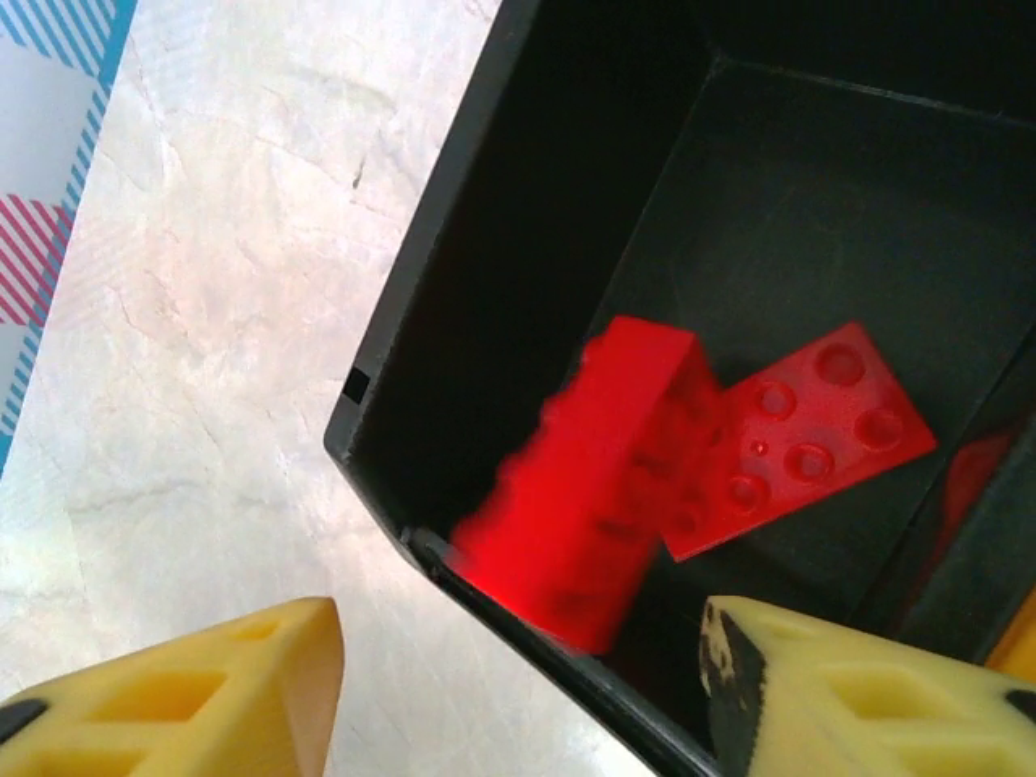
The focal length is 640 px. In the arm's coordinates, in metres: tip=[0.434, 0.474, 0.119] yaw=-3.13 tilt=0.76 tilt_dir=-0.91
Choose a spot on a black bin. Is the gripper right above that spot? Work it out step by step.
Black bin: pixel (753, 174)
Spot straight below the gripper: (671, 563)
Offset right in the image ≈ 0.022 m
Offset up in the image ≈ 0.103 m
Image right, in the arm's axes = (cos(yaw), sin(yaw)) = (cos(-3.13), sin(-3.13)) = (-1.000, -0.012)
Image up, in the arm's axes = (-sin(yaw), cos(yaw)) = (0.012, -1.000)
Move = offset right * image right + offset up * image up = 0.022 * (-1.000, -0.012) + 0.103 * (0.012, -1.000) = (-0.021, -0.103) m
Goal = tip + move = (0.434, 0.474) + (-0.021, -0.103) = (0.413, 0.371) m
Length of the move = sqrt((-0.021)^2 + (-0.103)^2) = 0.105 m
Lined up (within 0.02 m)? 0.105 >= 0.02, so no
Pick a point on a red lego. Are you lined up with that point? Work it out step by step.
Red lego: pixel (826, 420)
Spot straight below the gripper: (671, 563)
Offset right in the image ≈ 0.037 m
Offset up in the image ≈ 0.034 m
Image right, in the arm's axes = (cos(yaw), sin(yaw)) = (cos(-3.13), sin(-3.13)) = (-1.000, -0.012)
Image up, in the arm's axes = (-sin(yaw), cos(yaw)) = (0.012, -1.000)
Move = offset right * image right + offset up * image up = 0.037 * (-1.000, -0.012) + 0.034 * (0.012, -1.000) = (-0.037, -0.034) m
Goal = tip + move = (0.434, 0.474) + (-0.037, -0.034) = (0.397, 0.440) m
Length of the move = sqrt((-0.037)^2 + (-0.034)^2) = 0.050 m
Lined up (within 0.02 m)? 0.050 >= 0.02, so no
